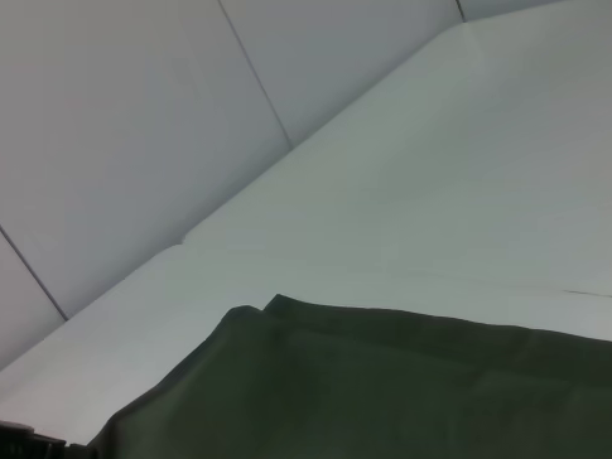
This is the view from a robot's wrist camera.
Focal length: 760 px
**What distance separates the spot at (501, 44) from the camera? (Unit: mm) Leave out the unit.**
1012

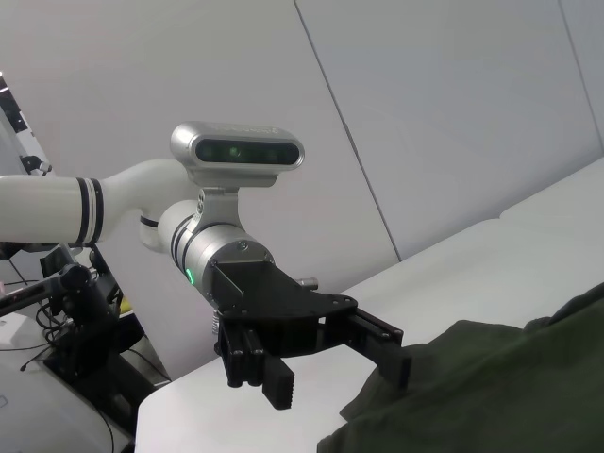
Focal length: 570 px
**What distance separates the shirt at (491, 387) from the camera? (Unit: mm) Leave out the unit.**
471

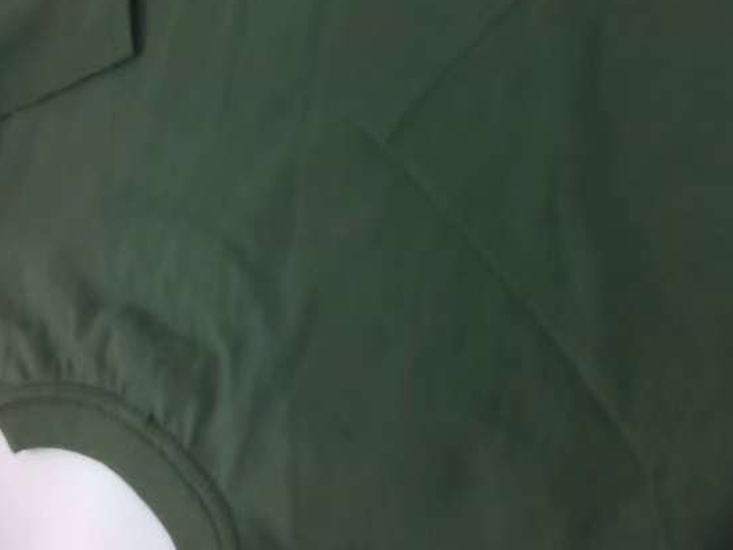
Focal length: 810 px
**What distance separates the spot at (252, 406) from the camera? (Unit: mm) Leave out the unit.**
273

